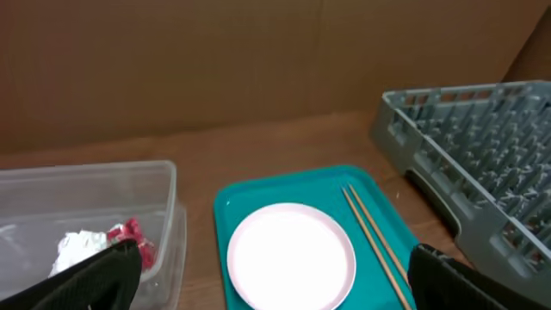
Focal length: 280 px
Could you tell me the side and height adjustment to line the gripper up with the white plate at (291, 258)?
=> Go 23 mm to the right and 250 mm down.
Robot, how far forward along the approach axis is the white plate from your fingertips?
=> That'd be 237 mm.
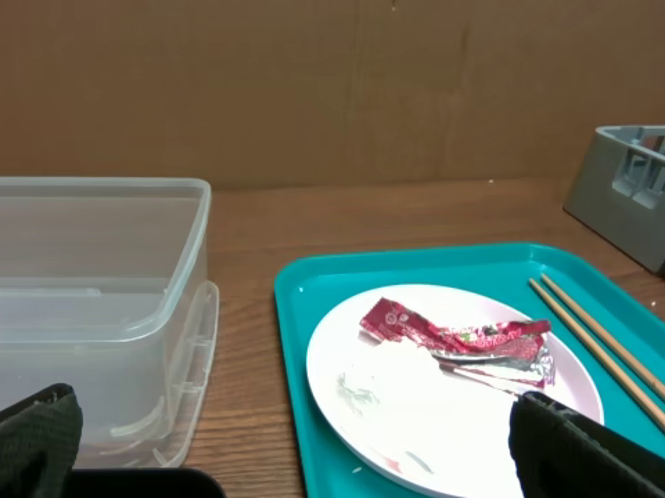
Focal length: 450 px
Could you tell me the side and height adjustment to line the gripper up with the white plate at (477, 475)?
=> Go 101 mm to the right and 152 mm down.
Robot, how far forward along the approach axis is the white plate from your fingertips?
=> That'd be 99 mm.
